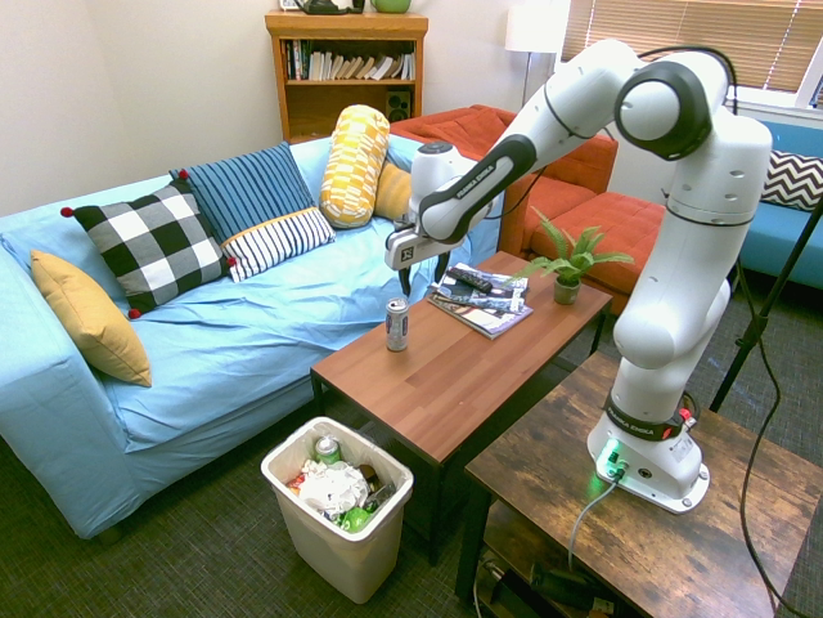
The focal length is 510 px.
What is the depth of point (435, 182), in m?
0.98
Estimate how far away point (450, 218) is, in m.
0.89
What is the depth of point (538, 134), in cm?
78.0
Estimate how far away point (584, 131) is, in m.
0.76
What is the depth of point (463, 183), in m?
0.85
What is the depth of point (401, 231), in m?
1.05
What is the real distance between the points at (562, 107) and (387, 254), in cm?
46.8
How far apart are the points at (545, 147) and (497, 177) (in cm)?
8.5
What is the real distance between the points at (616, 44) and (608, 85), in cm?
6.0
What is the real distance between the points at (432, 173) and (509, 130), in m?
0.20
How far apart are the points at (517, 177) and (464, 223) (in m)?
0.12
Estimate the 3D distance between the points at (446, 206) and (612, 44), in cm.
33.8
